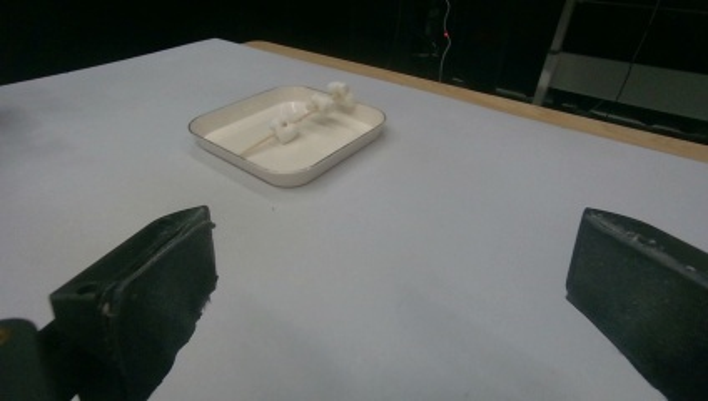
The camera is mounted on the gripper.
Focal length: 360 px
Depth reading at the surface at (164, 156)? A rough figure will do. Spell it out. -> Three hundred thirty millimetres.
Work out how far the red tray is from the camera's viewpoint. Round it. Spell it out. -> Not in the image.
